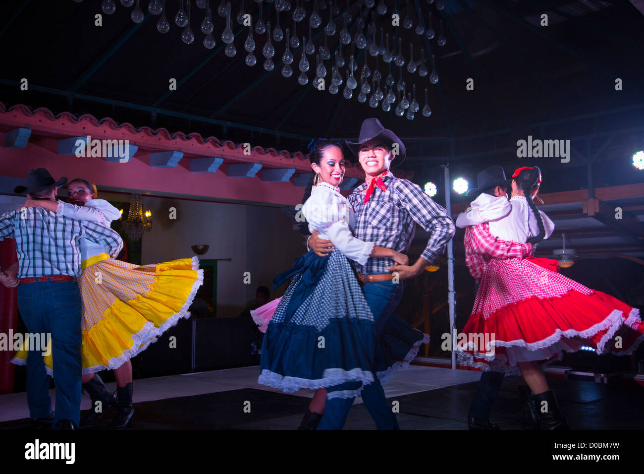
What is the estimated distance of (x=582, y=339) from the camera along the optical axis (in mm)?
3469

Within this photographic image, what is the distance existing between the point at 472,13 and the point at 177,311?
16.8ft

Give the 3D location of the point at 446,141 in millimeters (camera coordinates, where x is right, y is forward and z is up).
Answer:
(1964, 8797, 1509)

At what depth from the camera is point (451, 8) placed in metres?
6.63

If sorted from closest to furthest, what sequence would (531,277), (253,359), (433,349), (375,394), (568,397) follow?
(375,394)
(531,277)
(568,397)
(253,359)
(433,349)

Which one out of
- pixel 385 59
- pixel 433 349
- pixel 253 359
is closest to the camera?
pixel 385 59

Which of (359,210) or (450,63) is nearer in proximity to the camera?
(359,210)

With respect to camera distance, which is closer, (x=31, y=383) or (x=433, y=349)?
(x=31, y=383)

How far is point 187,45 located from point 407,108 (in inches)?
135

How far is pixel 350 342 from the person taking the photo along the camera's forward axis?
8.76ft

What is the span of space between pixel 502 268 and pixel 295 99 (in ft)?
15.5

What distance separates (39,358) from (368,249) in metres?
2.25

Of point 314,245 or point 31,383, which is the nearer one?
point 314,245

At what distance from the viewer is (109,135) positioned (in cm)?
543

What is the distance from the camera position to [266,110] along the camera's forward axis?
7.47 metres

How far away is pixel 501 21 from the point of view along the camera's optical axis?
22.3 feet

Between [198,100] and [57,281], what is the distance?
12.8ft

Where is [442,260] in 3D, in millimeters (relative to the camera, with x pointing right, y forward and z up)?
(2073, 9555, -396)

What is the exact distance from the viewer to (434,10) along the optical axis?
6652 millimetres

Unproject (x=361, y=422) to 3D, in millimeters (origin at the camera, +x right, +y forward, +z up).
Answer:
(271, 3826, -1277)

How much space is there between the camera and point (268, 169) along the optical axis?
7.19 metres

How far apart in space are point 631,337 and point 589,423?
27.3 inches

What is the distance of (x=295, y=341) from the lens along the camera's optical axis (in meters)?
2.71
